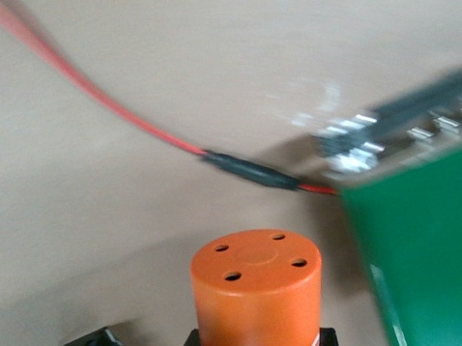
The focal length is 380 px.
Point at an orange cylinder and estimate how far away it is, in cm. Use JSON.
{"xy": [255, 277], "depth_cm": 11.7}
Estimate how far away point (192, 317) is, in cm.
24.3
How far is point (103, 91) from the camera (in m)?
0.20
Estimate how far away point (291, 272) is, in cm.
12.0
